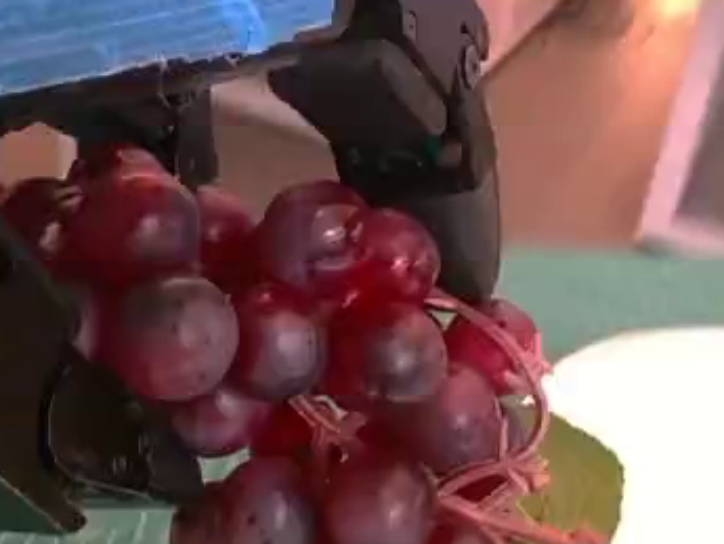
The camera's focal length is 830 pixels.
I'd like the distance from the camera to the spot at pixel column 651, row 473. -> Depth: 0.332 m.
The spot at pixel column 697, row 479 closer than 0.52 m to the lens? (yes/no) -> Yes
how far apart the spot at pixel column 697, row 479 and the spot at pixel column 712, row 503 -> It's about 0.010 m.
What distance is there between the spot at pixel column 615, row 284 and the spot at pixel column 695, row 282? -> I get 0.044 m.
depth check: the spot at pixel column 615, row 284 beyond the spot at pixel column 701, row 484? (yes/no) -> Yes
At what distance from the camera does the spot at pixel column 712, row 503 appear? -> 0.330 m from the camera.
